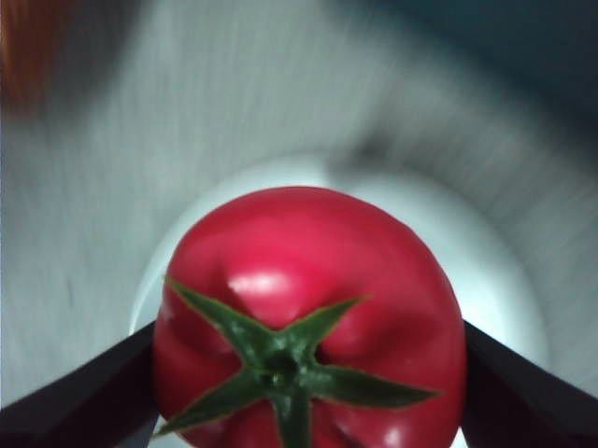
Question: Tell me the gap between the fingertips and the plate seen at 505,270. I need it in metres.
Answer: About 0.107 m

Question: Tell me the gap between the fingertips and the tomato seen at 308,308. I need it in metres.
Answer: About 0.051 m

